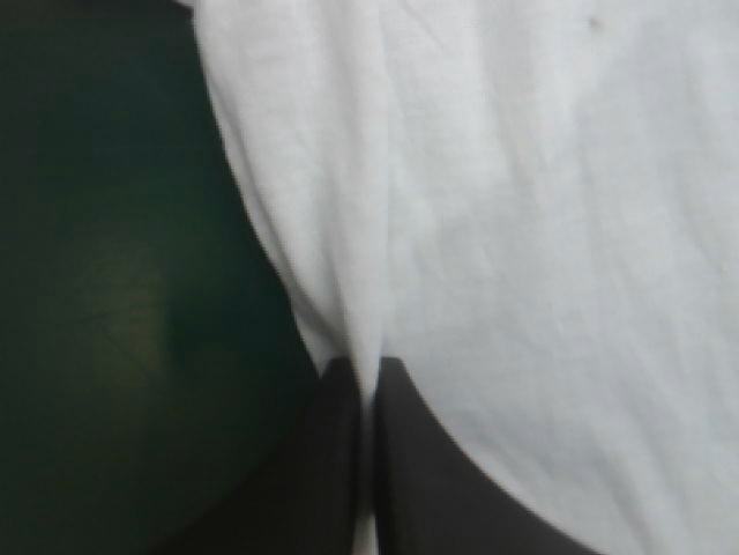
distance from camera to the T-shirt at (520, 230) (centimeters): 12.9
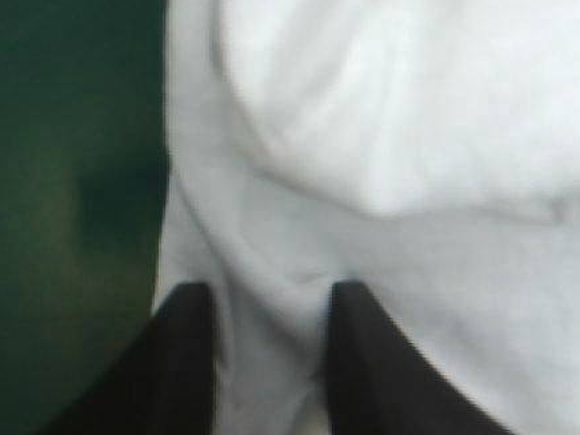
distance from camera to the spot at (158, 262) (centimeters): 12.2
